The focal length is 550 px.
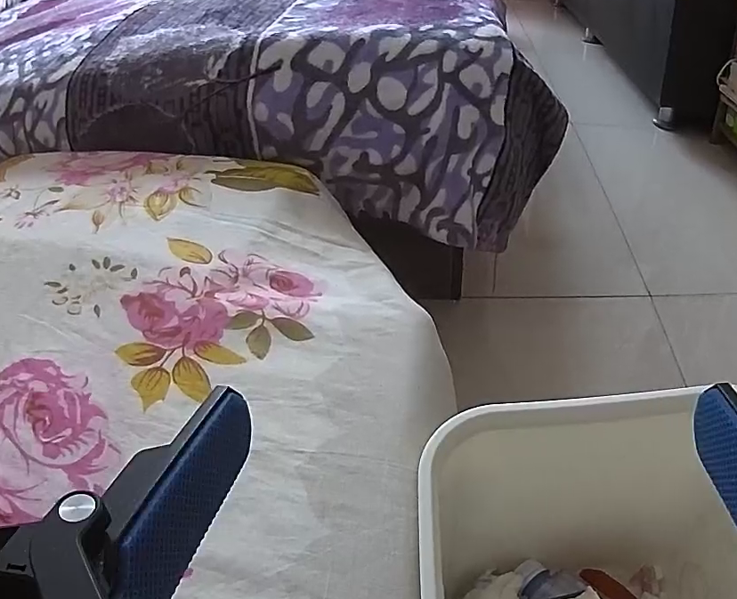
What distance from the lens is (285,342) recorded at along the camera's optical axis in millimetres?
351

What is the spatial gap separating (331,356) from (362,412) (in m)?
0.046

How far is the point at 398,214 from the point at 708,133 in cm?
98.7

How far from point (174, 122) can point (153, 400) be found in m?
0.376

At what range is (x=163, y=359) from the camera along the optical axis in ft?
1.140

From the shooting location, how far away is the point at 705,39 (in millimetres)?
920

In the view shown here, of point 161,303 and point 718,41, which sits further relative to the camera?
point 718,41

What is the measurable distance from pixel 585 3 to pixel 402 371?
5.806 ft

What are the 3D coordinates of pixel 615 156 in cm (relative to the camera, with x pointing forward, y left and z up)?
(103.7, -51.2, 29.8)

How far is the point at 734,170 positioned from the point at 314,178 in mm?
958

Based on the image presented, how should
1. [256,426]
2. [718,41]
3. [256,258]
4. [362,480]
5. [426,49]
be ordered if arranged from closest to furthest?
[362,480]
[256,426]
[256,258]
[426,49]
[718,41]

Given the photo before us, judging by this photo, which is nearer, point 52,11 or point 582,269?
point 582,269

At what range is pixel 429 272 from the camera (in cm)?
72.6

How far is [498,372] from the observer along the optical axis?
0.652 meters

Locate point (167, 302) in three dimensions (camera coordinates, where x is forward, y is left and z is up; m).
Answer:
(0.382, 0.147, -0.005)

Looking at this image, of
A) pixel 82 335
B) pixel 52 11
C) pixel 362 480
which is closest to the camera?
pixel 362 480

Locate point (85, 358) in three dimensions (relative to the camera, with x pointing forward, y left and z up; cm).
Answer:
(35.1, 20.1, -4.5)

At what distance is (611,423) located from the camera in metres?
0.294

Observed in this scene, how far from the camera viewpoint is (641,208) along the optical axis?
0.890 meters

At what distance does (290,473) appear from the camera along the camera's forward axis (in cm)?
28.3

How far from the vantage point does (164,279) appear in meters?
0.399

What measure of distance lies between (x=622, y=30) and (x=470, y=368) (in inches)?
45.06

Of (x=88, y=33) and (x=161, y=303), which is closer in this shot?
(x=161, y=303)
